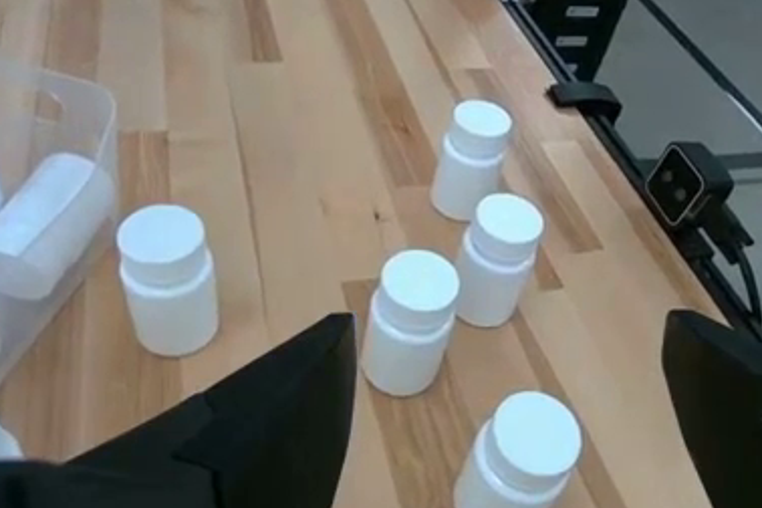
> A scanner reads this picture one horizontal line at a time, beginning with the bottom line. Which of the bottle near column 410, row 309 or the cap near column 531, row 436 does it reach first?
The cap.
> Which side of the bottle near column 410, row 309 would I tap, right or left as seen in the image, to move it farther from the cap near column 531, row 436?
Right.
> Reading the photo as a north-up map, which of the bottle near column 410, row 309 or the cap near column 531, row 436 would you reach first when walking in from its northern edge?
The bottle.
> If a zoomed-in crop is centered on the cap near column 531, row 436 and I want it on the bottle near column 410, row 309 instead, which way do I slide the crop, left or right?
Left.
